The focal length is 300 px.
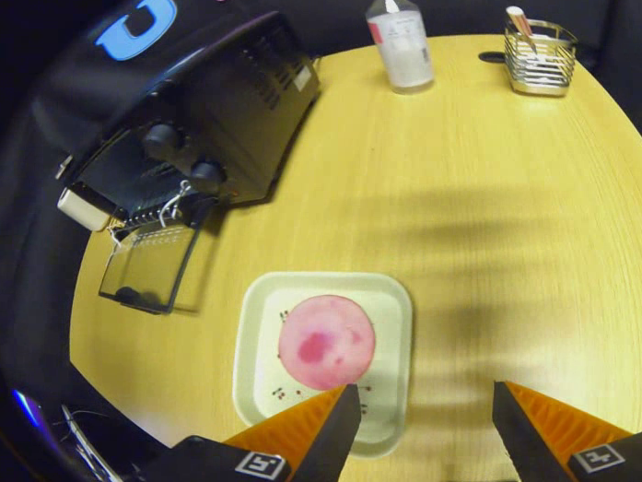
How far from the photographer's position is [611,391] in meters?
0.102

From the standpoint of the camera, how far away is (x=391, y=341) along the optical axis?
0.203 metres

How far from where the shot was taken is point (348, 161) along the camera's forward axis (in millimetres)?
314

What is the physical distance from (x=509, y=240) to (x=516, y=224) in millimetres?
17

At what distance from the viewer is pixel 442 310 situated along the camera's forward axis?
195mm

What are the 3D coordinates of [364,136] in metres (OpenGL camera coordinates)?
(0.041, 0.136, -0.325)

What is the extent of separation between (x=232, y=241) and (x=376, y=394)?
0.798ft

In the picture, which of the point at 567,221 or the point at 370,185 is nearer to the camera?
the point at 567,221

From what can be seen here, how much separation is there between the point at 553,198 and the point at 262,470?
0.268 metres

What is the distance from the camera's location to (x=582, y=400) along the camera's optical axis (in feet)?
0.367

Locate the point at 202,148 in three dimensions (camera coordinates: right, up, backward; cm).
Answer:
(-11.4, 9.4, -24.8)

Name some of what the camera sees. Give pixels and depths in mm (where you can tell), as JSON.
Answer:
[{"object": "pale square tray", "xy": [255, 322], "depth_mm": 271}, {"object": "clear plastic bottle", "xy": [400, 38]}, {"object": "black toaster oven", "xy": [219, 123], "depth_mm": 242}, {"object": "wire holder", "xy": [540, 58]}, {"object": "round wooden table", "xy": [522, 229], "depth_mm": 190}]

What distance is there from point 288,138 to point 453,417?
1.191 ft

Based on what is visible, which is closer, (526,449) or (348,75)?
(526,449)

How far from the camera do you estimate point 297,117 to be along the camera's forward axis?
366 millimetres

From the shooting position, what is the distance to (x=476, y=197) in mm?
222

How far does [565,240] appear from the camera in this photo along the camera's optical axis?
169mm

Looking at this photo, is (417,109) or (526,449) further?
(417,109)
